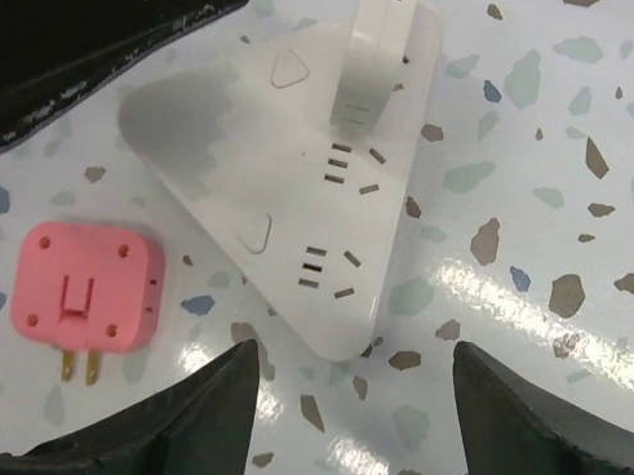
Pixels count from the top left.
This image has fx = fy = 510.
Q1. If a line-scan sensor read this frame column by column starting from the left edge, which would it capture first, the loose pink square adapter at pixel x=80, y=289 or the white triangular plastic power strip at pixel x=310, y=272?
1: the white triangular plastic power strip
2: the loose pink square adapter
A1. 2: the loose pink square adapter

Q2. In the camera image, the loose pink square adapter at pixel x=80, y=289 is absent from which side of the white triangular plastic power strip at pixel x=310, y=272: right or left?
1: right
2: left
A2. 1: right

